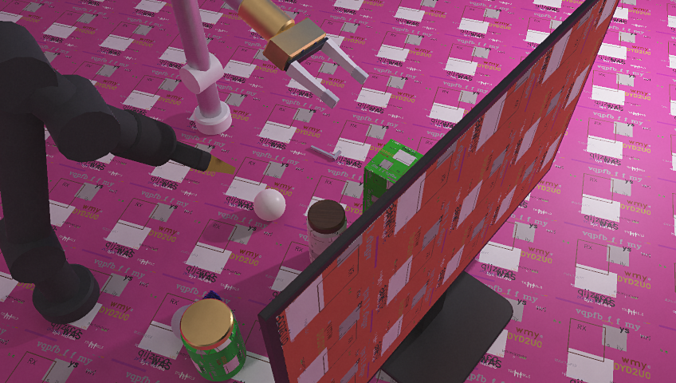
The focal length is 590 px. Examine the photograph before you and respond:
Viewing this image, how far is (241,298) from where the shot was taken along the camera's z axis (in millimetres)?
952

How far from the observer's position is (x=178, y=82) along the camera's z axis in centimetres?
128.6

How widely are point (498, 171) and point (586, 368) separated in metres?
0.382

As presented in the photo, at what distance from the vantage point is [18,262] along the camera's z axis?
0.790 metres

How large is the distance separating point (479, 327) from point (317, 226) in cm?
29.6

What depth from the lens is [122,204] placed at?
107.6 centimetres

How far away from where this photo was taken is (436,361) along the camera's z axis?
0.872m

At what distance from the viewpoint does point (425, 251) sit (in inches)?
24.62

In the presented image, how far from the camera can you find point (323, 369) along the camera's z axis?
56.1 centimetres

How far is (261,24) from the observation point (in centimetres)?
83.2

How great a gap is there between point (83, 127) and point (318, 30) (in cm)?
36.9

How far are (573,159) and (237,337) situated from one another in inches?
28.39

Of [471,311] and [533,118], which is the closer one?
[533,118]

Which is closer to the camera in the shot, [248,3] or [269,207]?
[248,3]

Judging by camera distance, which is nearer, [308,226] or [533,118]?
[533,118]

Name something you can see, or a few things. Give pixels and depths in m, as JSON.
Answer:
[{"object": "jar", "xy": [213, 339], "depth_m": 0.777}, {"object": "ball", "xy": [269, 204], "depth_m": 1.008}, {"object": "monitor", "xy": [435, 235], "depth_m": 0.624}]

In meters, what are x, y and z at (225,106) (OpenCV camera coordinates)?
(-0.227, -0.172, 1.185)

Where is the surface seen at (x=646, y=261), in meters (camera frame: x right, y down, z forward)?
(0.519, 0.117, 0.986)
